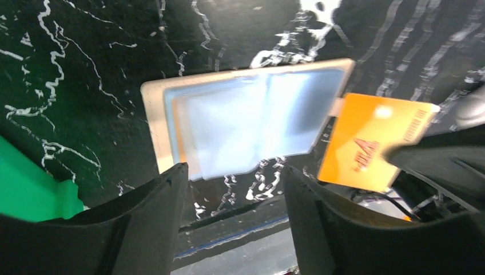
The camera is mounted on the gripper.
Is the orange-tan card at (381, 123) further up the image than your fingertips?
yes
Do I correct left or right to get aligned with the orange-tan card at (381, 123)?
right
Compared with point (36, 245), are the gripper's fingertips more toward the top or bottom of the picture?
top
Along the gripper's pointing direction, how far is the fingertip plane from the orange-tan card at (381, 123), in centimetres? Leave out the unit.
2.9
